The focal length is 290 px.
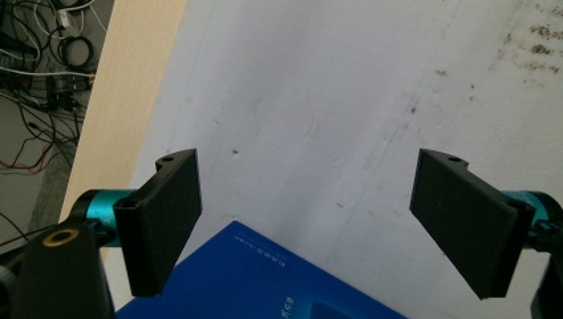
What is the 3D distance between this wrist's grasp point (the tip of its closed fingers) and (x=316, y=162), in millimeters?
130

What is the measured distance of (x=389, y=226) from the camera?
0.23 metres

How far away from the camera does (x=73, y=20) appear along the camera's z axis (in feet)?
3.56

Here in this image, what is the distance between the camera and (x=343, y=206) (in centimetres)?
24.1

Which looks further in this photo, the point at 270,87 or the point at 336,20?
the point at 270,87

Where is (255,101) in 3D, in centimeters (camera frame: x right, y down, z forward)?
(-2.2, -5.0, 24.8)

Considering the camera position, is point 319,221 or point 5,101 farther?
point 5,101

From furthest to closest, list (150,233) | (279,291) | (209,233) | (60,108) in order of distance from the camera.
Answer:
(60,108)
(209,233)
(279,291)
(150,233)

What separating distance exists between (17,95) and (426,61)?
60.88 inches

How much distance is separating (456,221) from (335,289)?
0.17 m

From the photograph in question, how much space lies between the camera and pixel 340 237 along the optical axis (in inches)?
9.64

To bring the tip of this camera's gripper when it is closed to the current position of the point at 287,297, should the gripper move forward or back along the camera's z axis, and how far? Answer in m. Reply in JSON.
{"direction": "forward", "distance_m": 0.084}

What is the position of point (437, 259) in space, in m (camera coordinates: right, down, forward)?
(0.124, 0.080, 0.227)

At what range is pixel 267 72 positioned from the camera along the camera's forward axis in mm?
242

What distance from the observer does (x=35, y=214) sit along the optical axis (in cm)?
127.2

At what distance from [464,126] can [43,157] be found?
4.998 ft

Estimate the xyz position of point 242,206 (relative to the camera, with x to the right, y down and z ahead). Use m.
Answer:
(-0.036, 0.043, 0.265)

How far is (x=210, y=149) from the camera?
0.872 feet

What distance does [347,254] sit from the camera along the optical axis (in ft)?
0.81

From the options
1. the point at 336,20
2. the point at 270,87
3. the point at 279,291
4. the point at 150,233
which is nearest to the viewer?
the point at 150,233

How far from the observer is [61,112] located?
45.34 inches

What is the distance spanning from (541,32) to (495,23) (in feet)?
0.09

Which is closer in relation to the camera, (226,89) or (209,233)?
(226,89)

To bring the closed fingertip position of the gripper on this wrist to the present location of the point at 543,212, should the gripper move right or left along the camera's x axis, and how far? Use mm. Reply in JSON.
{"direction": "right", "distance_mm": 54}

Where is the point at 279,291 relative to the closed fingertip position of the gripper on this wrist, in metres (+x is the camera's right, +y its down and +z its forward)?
(-0.011, 0.084, 0.086)

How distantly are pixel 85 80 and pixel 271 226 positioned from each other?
46.85 inches

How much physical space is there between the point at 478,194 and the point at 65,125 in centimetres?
143.5
